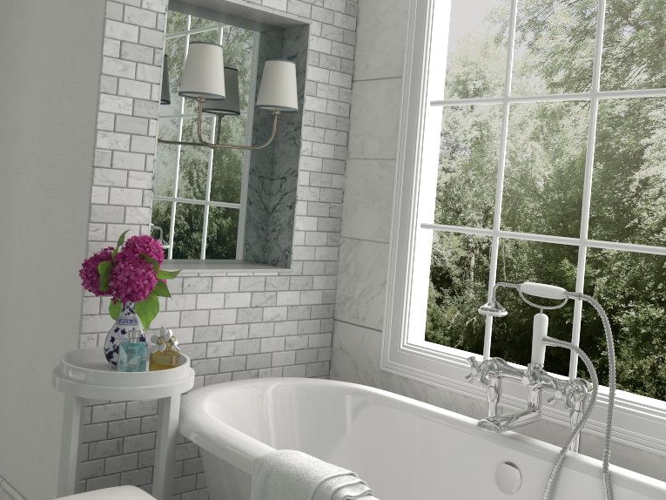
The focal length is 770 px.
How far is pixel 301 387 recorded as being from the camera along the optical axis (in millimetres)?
3094

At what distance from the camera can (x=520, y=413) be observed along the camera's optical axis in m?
2.55

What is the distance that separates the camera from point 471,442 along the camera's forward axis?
265 centimetres

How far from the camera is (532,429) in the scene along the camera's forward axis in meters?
2.81

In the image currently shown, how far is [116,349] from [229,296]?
0.72 metres

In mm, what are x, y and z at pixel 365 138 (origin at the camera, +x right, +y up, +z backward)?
(147, 510, -3487)

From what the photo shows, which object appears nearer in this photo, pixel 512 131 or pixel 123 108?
pixel 123 108

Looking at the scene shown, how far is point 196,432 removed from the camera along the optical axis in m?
2.45

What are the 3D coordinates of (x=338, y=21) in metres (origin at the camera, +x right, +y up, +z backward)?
(0.02, 1.04, -3.46)

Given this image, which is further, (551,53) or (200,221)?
(551,53)

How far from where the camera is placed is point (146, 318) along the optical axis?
2.65m

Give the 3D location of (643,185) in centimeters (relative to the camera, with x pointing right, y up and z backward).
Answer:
(319, 66, -777)

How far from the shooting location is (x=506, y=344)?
9053mm

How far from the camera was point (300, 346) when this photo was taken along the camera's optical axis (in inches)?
139

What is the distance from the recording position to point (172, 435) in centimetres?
252

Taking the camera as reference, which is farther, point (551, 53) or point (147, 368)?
point (551, 53)

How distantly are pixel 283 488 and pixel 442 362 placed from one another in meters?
1.24

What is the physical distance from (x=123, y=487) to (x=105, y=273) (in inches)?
26.6

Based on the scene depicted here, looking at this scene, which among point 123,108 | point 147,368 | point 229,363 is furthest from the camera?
point 229,363

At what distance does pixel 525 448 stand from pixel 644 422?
39 cm

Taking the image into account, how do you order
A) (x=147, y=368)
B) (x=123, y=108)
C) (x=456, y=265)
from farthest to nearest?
(x=456, y=265)
(x=123, y=108)
(x=147, y=368)

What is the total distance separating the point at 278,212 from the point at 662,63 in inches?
225

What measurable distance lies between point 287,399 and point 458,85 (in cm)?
729
